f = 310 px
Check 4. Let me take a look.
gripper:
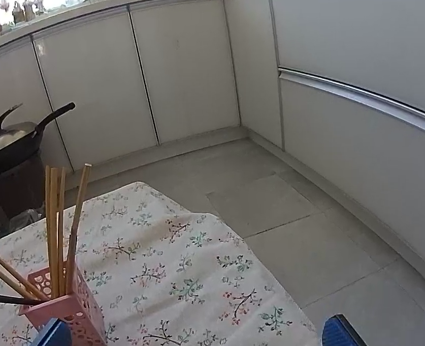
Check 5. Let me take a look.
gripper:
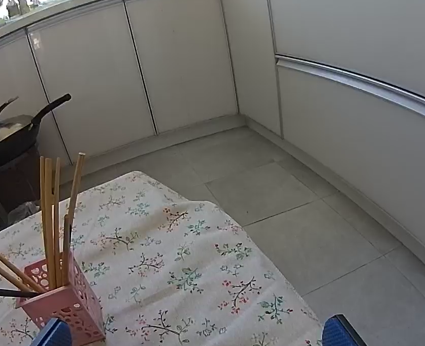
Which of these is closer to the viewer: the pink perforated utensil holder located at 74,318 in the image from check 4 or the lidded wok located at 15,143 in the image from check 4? The pink perforated utensil holder
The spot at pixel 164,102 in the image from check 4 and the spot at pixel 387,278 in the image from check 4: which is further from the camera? The spot at pixel 164,102 in the image from check 4
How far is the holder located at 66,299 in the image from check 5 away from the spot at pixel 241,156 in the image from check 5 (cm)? 104.6 cm
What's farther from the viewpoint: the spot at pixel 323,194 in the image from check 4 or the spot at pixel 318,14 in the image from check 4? The spot at pixel 323,194 in the image from check 4
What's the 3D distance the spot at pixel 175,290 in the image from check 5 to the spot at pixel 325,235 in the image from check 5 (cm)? 55.0 cm
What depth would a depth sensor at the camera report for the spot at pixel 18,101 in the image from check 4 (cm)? 108.9 cm
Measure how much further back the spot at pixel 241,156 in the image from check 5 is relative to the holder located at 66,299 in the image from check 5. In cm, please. 98.9 cm
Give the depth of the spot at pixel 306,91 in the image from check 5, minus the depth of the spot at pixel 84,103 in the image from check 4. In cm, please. -29.3 cm
